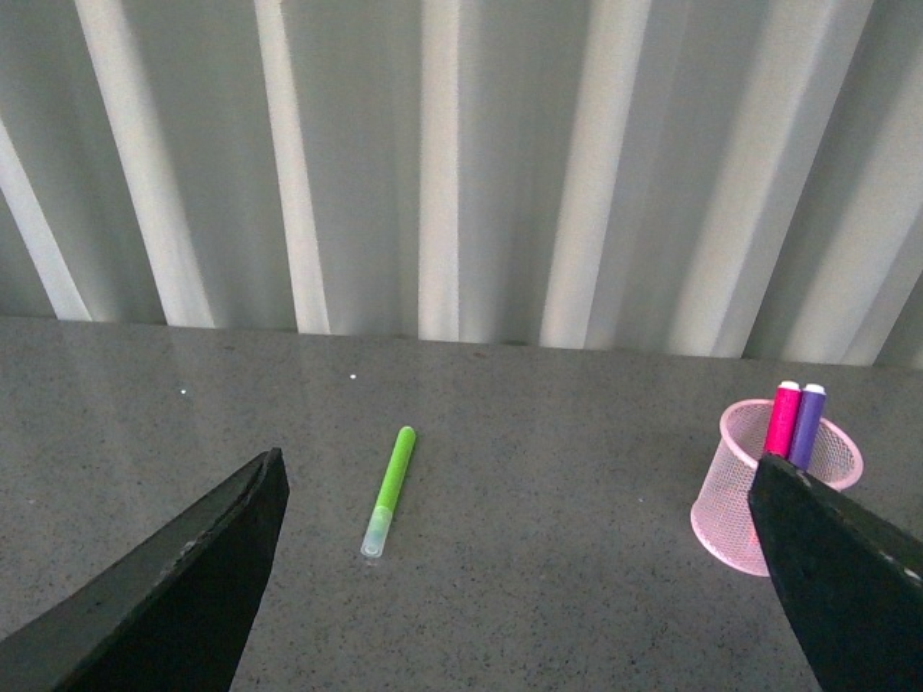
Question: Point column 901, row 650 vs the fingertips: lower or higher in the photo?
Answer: lower

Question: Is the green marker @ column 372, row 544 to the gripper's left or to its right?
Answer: left

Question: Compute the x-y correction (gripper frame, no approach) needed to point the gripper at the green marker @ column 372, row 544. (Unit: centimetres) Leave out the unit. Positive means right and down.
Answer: -7.3, 26.2

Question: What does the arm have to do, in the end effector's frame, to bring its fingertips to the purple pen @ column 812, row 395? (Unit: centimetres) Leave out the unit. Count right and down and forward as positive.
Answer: 22.2, 14.1, 23.3

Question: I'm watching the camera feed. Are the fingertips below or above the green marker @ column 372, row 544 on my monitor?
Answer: above

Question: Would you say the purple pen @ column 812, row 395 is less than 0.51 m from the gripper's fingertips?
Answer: yes

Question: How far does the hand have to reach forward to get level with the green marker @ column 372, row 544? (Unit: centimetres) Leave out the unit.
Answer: 21.8

